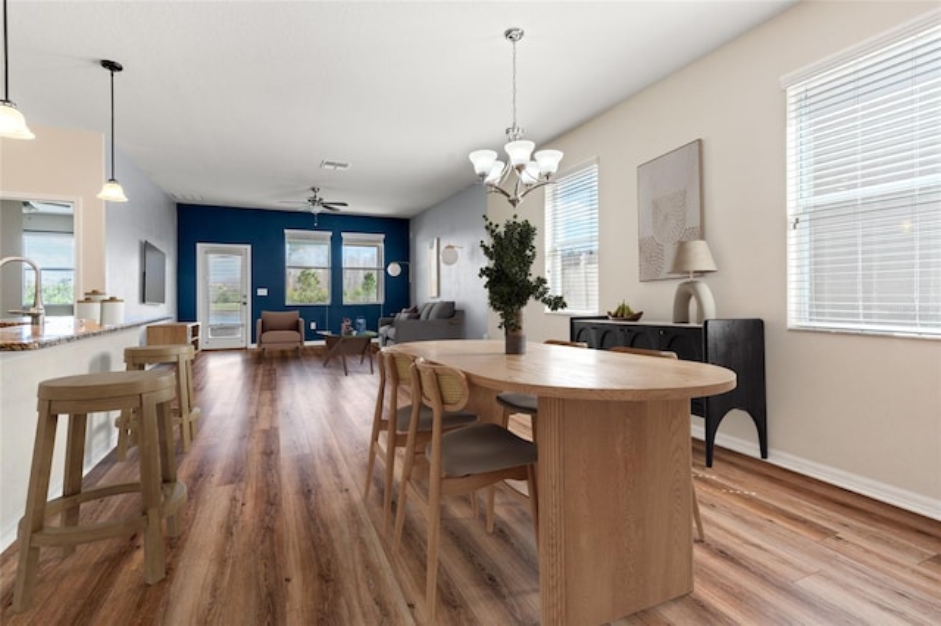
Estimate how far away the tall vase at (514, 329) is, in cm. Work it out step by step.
Opposite edges: (515, 311), (516, 354)
Actual size ~ 20.1 cm
Apparent size = sqrt((516 - 515)**2 + (354 - 311)**2) = 43 px
Focal length ~ 470 px
Distance from the camera = focal length * actual size / apparent size = 470 * 20.1 / 43 = 219.7 cm
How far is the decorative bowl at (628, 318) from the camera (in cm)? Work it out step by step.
Opposite edges: (608, 317), (642, 316)
Actual size ~ 27.1 cm
Apparent size = sqrt((642 - 608)**2 + (317 - 316)**2) = 34 px
Distance from the camera = focal length * actual size / apparent size = 470 * 27.1 / 34 = 374.6 cm
